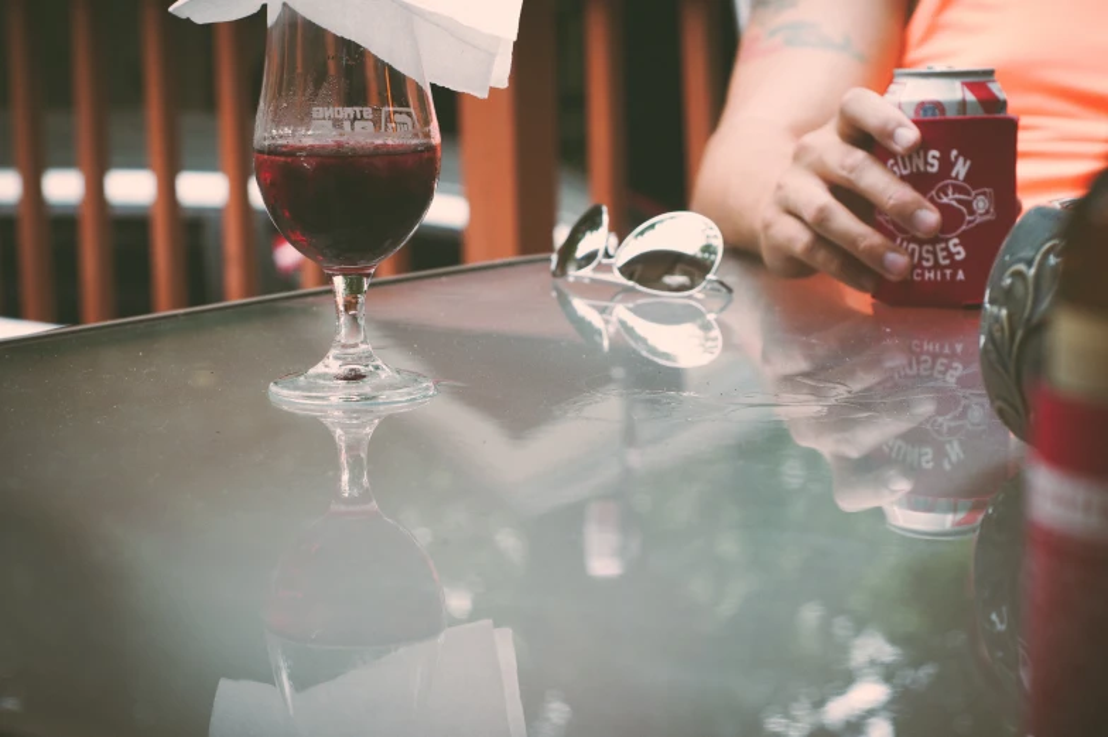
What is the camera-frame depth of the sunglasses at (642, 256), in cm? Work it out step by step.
Edge pixels: (551, 255), (719, 266)
True size across the line of sight ≈ 16.9 cm
Apparent size = √((719 − 551)² + (266 − 255)²) = 168 px
Focal length ≈ 1250 px
Distance from the camera = focal length × true size / apparent size = 1250 × 16.9 / 168 = 125.7 cm
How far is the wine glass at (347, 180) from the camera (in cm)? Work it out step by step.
Edge pixels: (344, 37), (344, 406)
True size across the line of sight ≈ 24.7 cm
Apparent size = 406 − 37 = 369 px
Distance from the camera = focal length × true size / apparent size = 1250 × 24.7 / 369 = 83.7 cm
